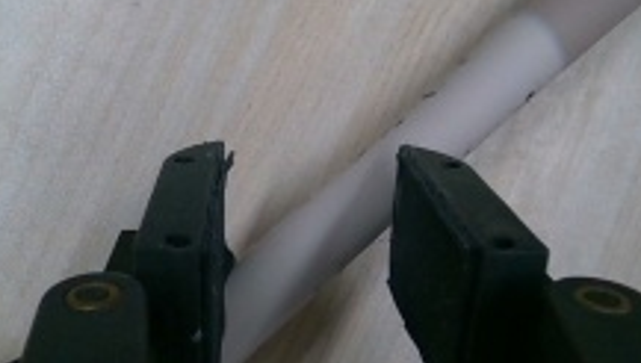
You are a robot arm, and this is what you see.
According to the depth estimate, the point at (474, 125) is 11 centimeters from the camera.
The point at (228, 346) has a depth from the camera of 10 centimeters.
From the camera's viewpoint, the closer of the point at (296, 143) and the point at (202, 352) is the point at (202, 352).
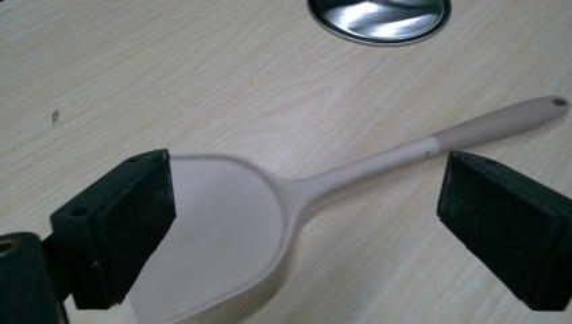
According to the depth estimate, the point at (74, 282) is 6 centimeters from the camera.
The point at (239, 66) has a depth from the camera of 27 centimeters.
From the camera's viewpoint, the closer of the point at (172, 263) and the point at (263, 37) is the point at (172, 263).
